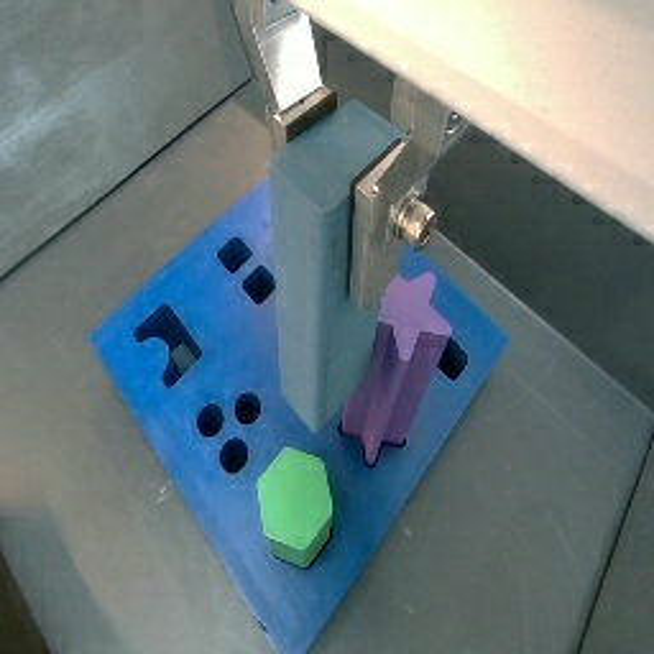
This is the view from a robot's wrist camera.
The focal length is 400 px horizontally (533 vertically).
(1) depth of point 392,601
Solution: 278 millimeters.
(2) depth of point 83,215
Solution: 414 millimeters.
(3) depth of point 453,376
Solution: 327 millimeters.
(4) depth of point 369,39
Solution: 83 millimeters.
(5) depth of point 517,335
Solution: 361 millimeters.
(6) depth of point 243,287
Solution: 326 millimeters.
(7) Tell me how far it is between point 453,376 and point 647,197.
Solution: 276 millimeters.
